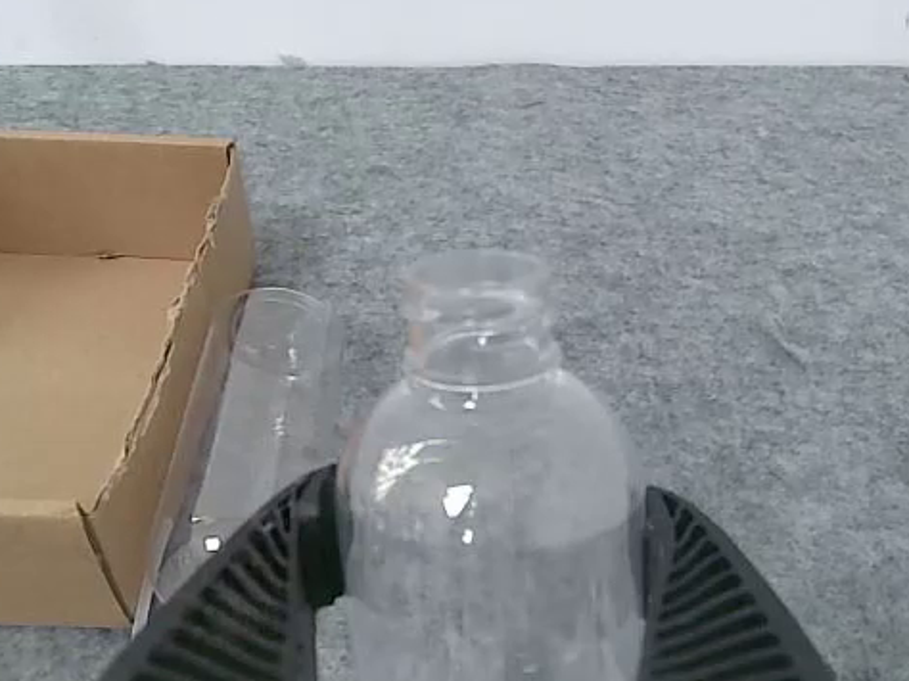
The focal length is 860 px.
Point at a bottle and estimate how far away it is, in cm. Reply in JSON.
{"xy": [489, 497], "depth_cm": 11.5}
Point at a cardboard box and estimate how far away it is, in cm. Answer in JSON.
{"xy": [102, 244], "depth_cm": 32.8}
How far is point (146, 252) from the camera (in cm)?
33.1
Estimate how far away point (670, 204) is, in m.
0.39
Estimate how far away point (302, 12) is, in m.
0.45
